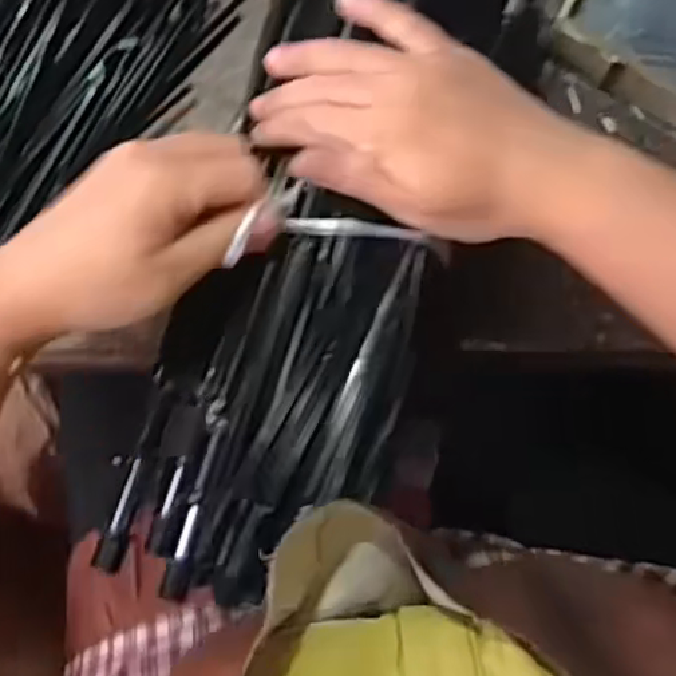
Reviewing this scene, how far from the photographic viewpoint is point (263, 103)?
387 mm

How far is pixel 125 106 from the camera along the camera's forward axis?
1.462 ft

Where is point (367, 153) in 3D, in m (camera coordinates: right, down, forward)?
(0.012, -0.075, 0.340)

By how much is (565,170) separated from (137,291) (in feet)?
0.56

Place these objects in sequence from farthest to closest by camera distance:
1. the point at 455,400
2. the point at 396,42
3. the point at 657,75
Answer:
the point at 455,400 > the point at 657,75 > the point at 396,42

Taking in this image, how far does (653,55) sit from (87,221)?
0.949 feet

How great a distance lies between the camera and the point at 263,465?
0.36 metres

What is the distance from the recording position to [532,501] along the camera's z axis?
25.59 inches

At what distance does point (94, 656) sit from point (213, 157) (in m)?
0.37

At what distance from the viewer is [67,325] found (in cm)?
32.7

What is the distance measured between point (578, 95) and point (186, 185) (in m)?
0.24

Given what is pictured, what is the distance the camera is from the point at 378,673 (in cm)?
28.4

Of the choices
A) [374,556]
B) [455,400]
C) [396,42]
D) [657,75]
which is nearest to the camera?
[374,556]

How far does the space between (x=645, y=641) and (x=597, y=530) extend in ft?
1.26

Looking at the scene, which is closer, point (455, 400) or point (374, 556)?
point (374, 556)

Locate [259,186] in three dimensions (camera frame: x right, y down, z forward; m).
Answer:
(-0.032, -0.062, 0.342)

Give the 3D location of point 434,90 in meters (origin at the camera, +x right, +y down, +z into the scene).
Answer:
(0.039, -0.100, 0.336)

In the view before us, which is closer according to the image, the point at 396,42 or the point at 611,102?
the point at 396,42

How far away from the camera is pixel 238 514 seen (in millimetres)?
354

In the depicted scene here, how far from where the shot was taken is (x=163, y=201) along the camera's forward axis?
323 mm

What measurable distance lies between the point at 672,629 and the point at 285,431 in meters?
0.16

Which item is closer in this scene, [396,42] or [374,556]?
[374,556]

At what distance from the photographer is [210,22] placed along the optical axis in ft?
1.51
